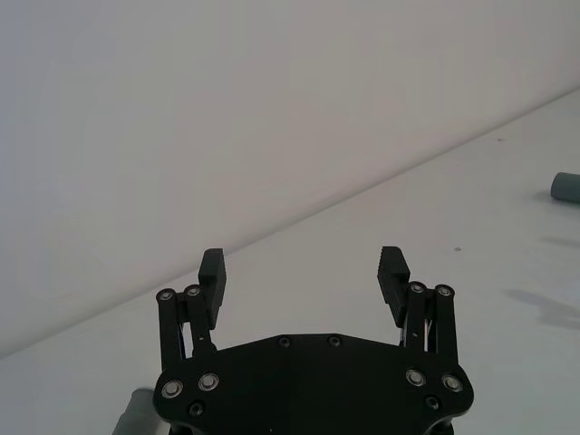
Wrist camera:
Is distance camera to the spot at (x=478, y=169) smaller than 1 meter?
yes

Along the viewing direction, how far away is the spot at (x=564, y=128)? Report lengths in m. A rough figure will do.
0.53 meters

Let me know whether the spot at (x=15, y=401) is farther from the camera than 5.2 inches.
yes

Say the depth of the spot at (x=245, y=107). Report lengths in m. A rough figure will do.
0.38 meters

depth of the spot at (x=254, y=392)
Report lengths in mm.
97 millimeters

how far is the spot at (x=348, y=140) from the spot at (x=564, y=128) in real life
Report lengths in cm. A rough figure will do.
35 centimeters

